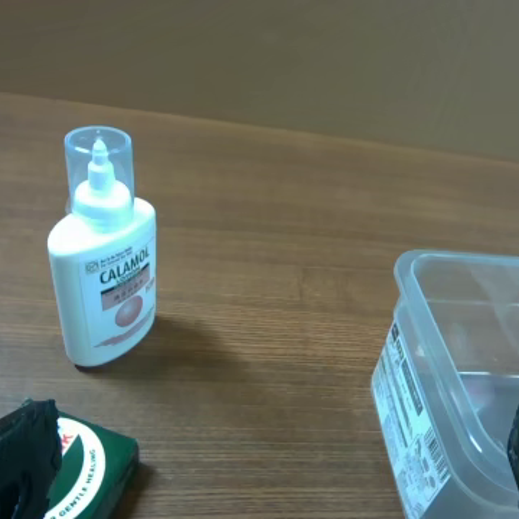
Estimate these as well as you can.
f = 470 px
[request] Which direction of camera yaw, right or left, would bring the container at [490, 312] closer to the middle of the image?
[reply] Right
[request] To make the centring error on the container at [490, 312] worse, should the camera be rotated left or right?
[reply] Left
